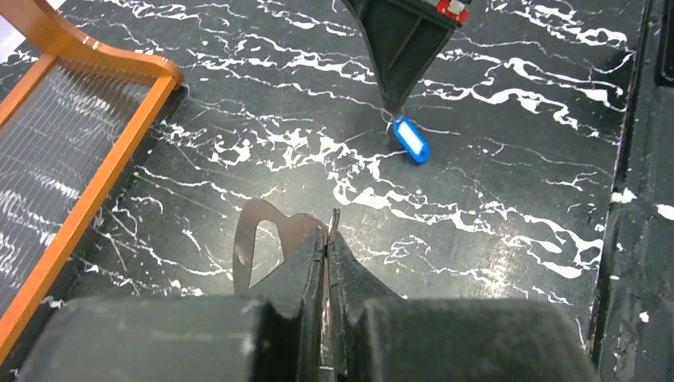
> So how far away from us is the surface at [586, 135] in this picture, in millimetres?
309 millimetres
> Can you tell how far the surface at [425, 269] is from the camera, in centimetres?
27.4 centimetres
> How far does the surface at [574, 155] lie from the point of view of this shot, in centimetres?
30.3 centimetres
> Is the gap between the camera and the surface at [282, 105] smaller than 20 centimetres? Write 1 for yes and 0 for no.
0
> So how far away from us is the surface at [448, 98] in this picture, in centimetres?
34.2 centimetres
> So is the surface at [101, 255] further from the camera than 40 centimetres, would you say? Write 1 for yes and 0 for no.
0
